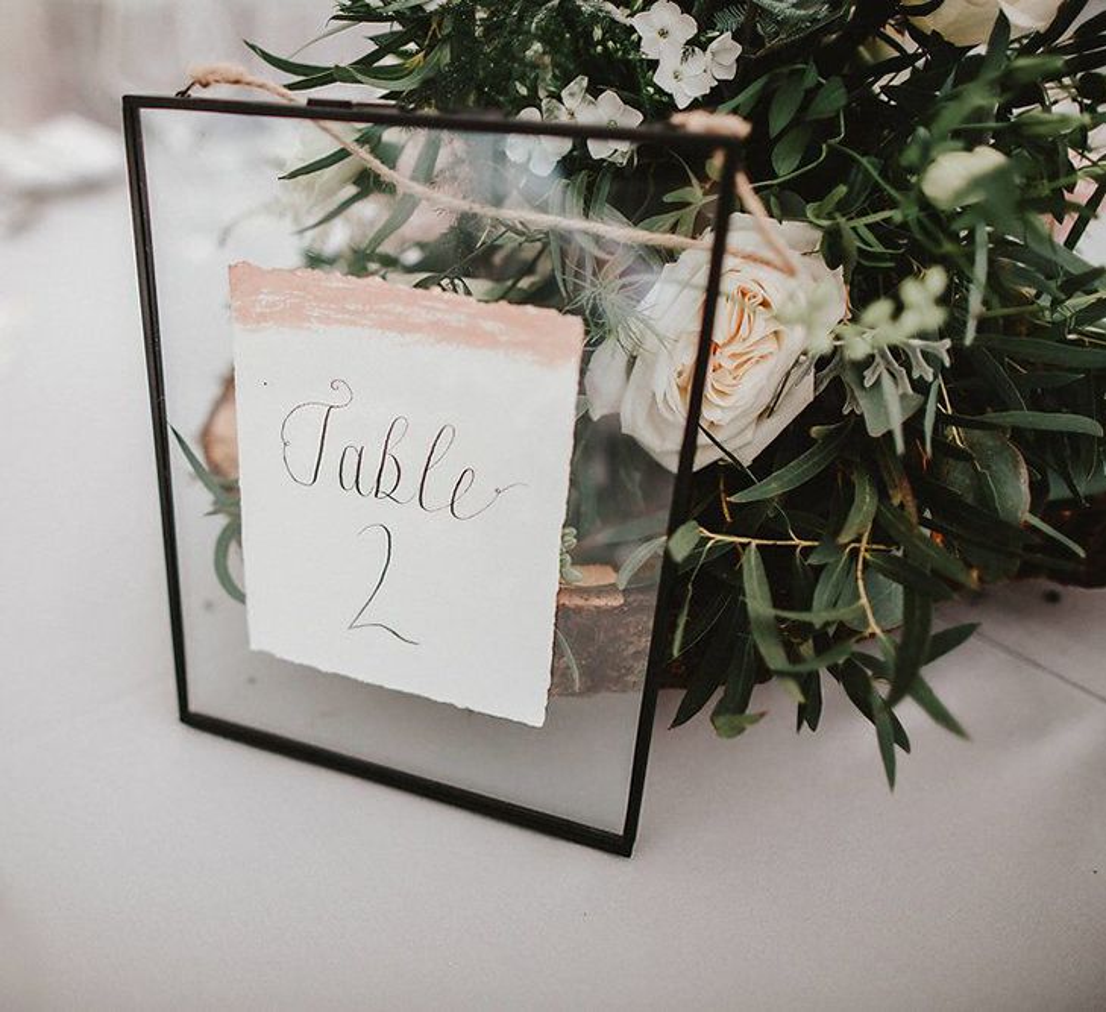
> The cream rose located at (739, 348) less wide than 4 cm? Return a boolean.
False
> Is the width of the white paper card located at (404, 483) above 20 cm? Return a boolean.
False
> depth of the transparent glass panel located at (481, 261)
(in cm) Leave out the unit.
48.2
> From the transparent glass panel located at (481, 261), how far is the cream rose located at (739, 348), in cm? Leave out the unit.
9.2
